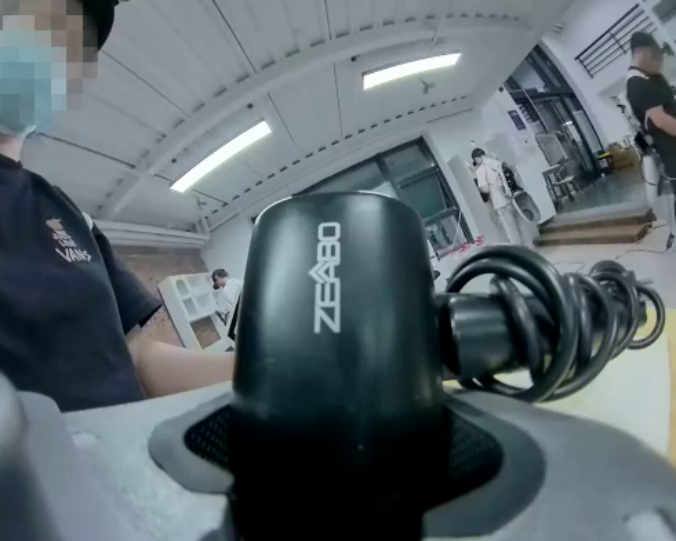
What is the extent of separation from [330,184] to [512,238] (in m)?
3.16

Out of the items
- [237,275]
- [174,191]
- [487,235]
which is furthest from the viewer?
[237,275]

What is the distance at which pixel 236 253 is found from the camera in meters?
3.71

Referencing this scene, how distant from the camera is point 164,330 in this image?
7.407 feet

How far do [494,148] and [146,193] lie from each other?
17.507 ft

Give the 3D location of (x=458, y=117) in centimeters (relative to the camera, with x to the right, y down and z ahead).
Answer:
(227.1, -290.1, 316.2)

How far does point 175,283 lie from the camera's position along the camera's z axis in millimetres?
2525

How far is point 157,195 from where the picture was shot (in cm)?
223.3

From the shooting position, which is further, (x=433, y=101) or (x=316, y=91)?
(x=433, y=101)

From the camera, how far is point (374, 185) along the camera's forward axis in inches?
147.76

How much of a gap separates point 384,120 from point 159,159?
334.7 centimetres

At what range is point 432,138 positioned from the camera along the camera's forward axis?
324.7 cm

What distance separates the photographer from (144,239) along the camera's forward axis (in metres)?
2.25

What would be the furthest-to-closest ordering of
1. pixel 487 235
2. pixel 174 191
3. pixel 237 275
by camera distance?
pixel 237 275, pixel 487 235, pixel 174 191

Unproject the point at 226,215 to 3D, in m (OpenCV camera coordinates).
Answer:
(-2.088, -1.047, 3.616)

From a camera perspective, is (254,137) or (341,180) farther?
(341,180)

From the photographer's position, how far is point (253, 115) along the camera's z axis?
6.459ft

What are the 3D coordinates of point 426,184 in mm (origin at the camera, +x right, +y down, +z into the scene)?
(1647, -1612, 3588)

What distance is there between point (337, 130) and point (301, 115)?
2.742 feet

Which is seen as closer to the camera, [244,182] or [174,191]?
[174,191]

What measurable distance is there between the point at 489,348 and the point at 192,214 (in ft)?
13.83

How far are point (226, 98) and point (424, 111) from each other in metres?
3.31

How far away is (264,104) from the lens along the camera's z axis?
189.1 centimetres
